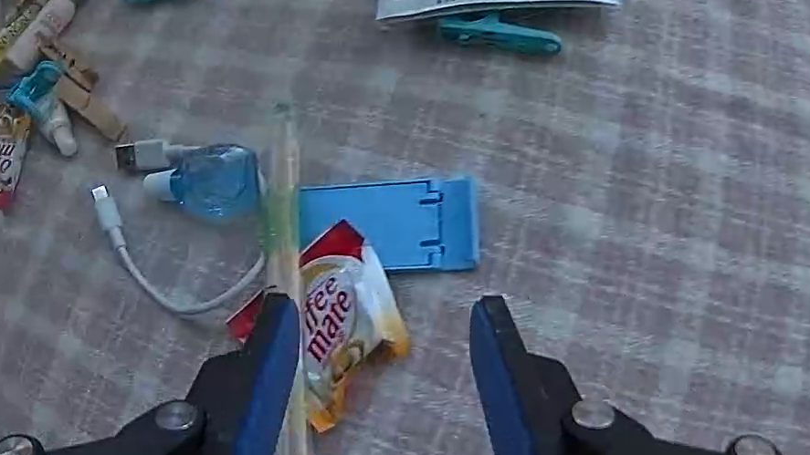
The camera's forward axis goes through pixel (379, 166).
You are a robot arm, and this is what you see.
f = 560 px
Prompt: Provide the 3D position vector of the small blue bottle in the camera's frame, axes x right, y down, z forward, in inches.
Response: (-2.7, 0.3, 8.9)

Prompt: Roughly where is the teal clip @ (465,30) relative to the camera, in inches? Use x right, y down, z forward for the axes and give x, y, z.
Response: (1.4, -2.2, 9.3)

